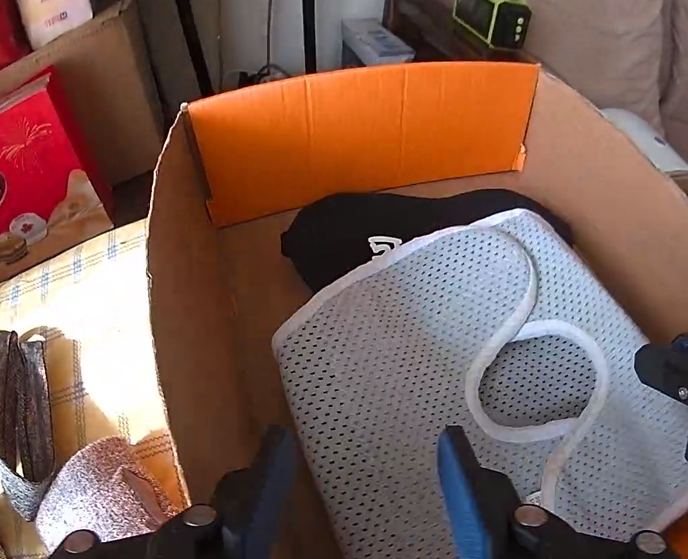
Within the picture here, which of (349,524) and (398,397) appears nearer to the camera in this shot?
(349,524)

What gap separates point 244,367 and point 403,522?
0.362 feet

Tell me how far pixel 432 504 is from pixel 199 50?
75.6 cm

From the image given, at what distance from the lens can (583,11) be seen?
0.585m

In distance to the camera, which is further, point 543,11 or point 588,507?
point 543,11

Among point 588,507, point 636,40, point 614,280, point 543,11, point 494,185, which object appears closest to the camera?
point 588,507

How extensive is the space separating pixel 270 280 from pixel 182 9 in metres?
0.596

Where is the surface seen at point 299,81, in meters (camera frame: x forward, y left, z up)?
(0.210, 0.025, 0.109)

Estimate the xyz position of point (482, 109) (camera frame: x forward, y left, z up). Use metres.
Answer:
(0.257, -0.092, 0.118)

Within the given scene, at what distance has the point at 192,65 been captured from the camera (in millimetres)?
654

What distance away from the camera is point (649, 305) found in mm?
208

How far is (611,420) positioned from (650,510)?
5.0 cm

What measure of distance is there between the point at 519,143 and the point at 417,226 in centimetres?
11.8

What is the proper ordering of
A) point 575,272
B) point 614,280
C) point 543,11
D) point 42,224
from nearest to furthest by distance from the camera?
point 575,272
point 614,280
point 42,224
point 543,11

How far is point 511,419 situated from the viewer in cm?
17.7

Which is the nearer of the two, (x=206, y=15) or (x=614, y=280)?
(x=614, y=280)

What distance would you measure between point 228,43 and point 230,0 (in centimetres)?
10.3

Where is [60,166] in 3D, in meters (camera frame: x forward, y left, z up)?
(0.411, 0.344, 0.148)

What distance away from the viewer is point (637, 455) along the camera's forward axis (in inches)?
5.76

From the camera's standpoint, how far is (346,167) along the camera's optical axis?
0.261 metres

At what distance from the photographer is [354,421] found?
16.9 centimetres

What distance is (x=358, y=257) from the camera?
236mm

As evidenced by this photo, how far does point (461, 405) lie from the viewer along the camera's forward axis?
181mm
